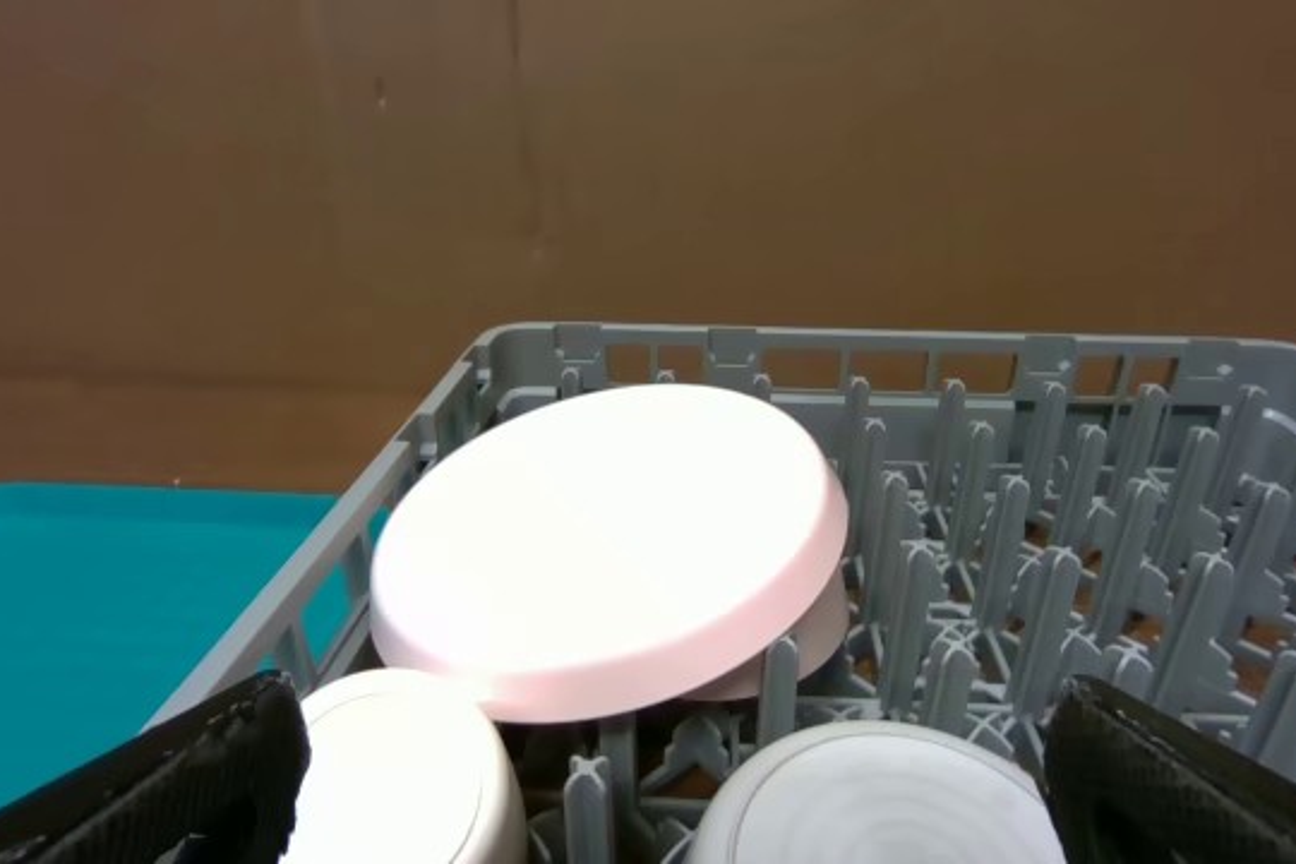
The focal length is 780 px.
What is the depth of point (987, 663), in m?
0.342
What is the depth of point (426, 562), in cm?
27.1
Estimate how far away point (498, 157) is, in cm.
56.0
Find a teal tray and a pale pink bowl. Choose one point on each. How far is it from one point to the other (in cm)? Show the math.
Teal tray: pixel (85, 584), depth ≈ 40.7 cm
Pale pink bowl: pixel (608, 550), depth ≈ 27.2 cm
Offset across the image ≈ 29.0 cm
Depth offset = 40.7 - 27.2 = 13.5 cm
Distance = √(offset across the image² + depth offset²) = √(29.0² + 13.5²) = 32.0 cm
